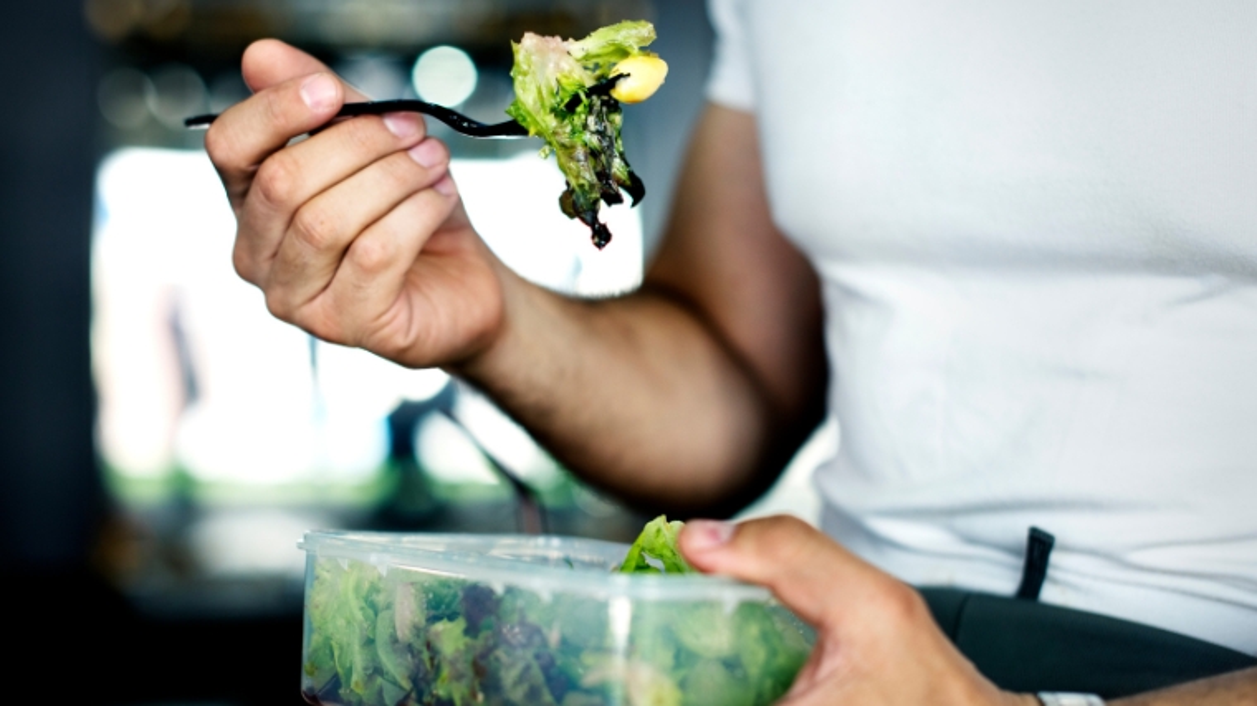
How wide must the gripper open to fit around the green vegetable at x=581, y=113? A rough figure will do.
Approximately 0.04 meters.
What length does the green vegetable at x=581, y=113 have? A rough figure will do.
Roughly 0.08 meters.
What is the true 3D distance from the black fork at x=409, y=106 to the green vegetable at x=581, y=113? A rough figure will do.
Around 0.07 meters, point to point.
